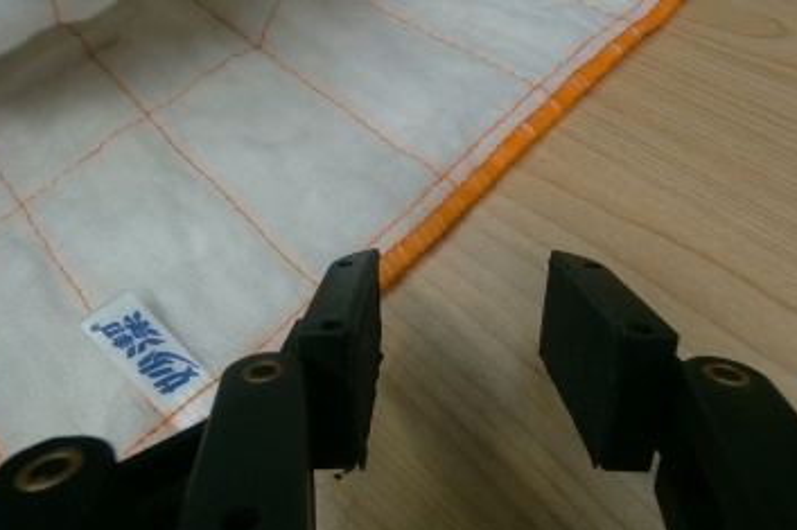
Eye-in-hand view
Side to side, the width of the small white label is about 1.4 cm.
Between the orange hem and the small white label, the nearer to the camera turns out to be the small white label.
